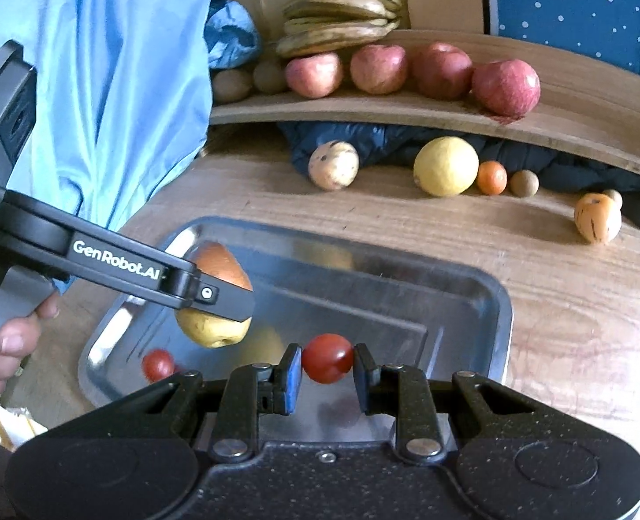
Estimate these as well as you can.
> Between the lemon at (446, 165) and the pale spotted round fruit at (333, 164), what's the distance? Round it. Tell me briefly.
Straight line: 10 centimeters.
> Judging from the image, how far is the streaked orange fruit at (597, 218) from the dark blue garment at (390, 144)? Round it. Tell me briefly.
approx 22 centimeters
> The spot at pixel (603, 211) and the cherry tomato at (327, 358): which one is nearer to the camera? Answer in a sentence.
The cherry tomato at (327, 358) is in front.
